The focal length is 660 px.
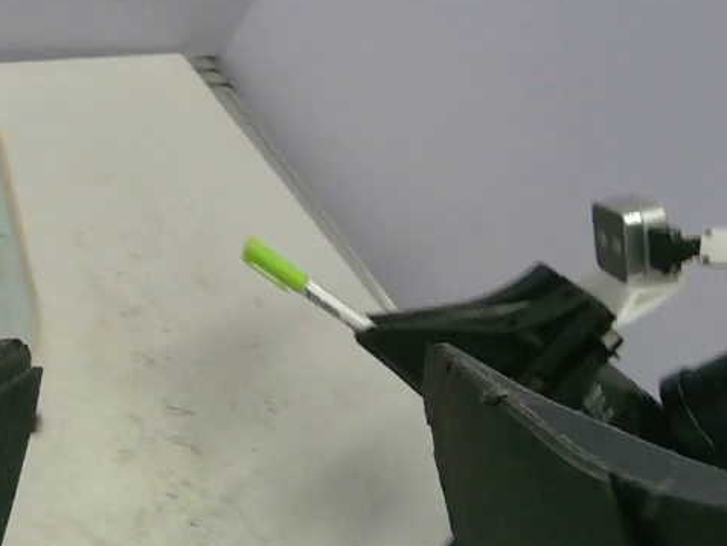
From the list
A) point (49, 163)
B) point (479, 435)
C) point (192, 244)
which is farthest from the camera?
point (192, 244)

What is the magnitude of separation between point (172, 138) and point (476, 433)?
2.469 feet

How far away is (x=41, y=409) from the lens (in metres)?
0.494

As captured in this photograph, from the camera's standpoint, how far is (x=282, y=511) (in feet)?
1.944

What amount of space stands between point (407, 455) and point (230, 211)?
34.8 cm

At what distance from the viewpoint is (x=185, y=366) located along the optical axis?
613 mm

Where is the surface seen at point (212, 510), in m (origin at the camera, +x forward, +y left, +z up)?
(0.545, 0.128, -0.202)

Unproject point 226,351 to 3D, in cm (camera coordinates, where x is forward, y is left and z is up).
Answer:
(65.6, 14.0, -8.0)

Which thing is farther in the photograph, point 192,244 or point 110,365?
point 192,244

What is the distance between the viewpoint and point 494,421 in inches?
4.27

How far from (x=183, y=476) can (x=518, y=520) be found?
50.0 cm

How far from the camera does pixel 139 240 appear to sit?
663 mm

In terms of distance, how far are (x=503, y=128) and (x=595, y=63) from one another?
116mm

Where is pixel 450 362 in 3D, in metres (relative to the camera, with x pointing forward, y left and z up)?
(0.133, -0.016, -0.017)

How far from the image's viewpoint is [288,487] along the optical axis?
612mm

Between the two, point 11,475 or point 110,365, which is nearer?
point 11,475

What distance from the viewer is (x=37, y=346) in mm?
520

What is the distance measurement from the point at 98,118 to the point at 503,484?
73.6 centimetres

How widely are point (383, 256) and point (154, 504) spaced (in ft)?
1.683

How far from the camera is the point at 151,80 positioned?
2.741 feet

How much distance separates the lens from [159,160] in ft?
2.479

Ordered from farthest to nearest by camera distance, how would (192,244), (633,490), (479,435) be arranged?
(192,244) → (479,435) → (633,490)

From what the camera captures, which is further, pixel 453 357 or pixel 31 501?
pixel 31 501
